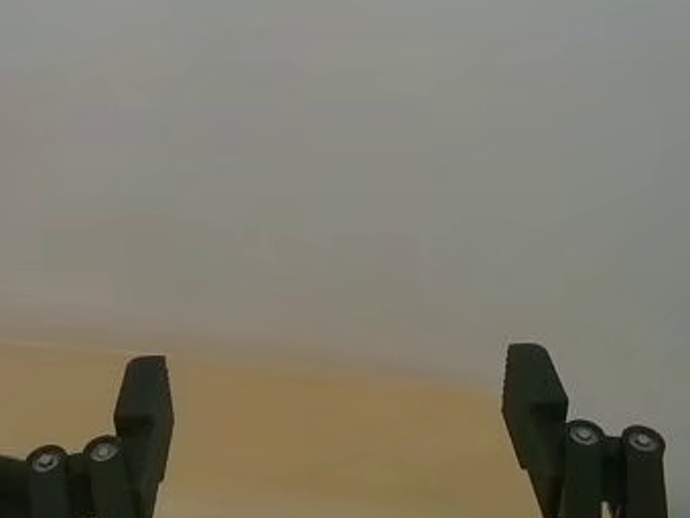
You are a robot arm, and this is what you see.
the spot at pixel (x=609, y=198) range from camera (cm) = 35
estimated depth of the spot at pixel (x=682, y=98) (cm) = 33
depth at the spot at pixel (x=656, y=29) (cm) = 32
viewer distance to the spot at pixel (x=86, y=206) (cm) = 36
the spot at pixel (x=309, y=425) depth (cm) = 36
